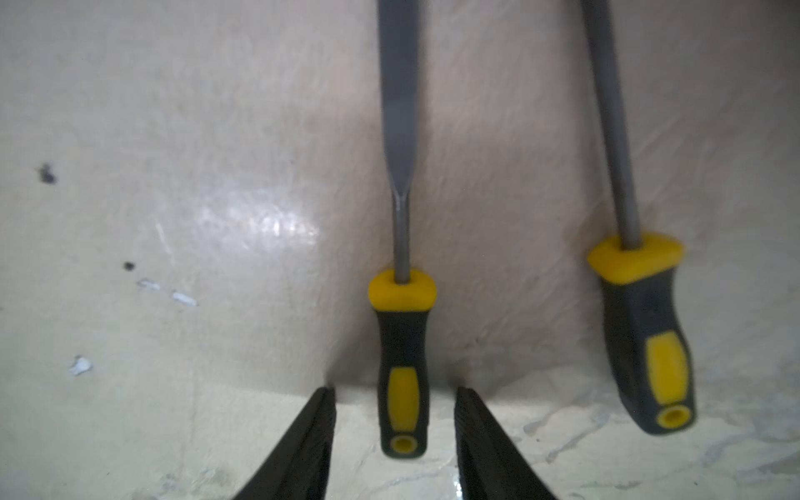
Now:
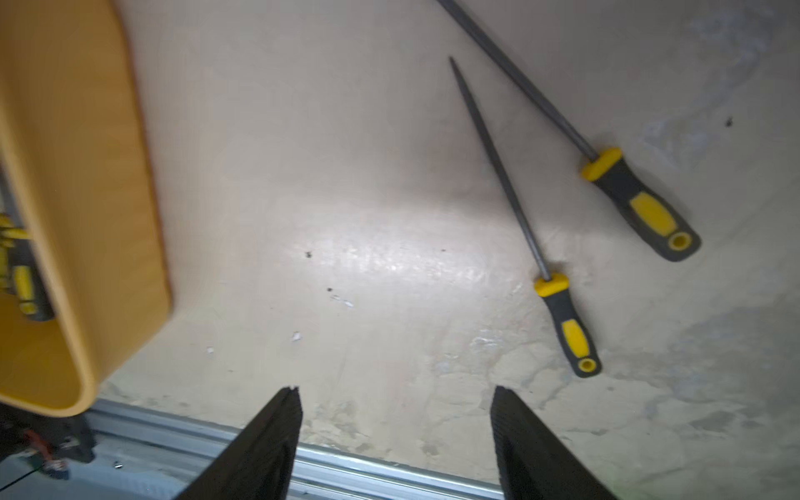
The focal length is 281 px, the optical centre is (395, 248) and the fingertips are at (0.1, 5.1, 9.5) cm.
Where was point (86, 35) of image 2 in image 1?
out of view
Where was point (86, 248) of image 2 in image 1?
out of view
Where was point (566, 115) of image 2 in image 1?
out of view
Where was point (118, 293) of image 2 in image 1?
out of view
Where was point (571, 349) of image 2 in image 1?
[652, 390]
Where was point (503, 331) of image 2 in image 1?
[507, 348]
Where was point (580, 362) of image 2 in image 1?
[663, 412]
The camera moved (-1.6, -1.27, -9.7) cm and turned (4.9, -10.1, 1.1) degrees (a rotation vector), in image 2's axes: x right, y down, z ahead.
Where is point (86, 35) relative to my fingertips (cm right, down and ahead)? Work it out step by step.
In image 1: out of view, so can't triangulate
Depth ~ 13.1 cm
Right of the camera ~ -14.5 cm
Down from the camera ~ -9.3 cm
From the fingertips = (right, down, depth) - fingertips = (-14.5, -9.3, 13.1) - (0.1, 5.1, 9.5) = (-14.6, -14.4, 3.6) cm
Between the fingers? no
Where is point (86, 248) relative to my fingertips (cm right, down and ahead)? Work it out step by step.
In image 1: out of view, so can't triangulate
Depth ~ 14.2 cm
Right of the camera = (x - centre x) * depth / focal length = (86 - 395) * 14.2 / 281 = -15.6 cm
Down from the camera = (y - centre y) * depth / focal length = (248 - 248) * 14.2 / 281 = 0.0 cm
From the fingertips = (right, down, depth) - fingertips = (-15.6, 0.0, 14.2) - (0.1, 5.1, 9.5) = (-15.7, -5.1, 4.7) cm
Between the fingers? no
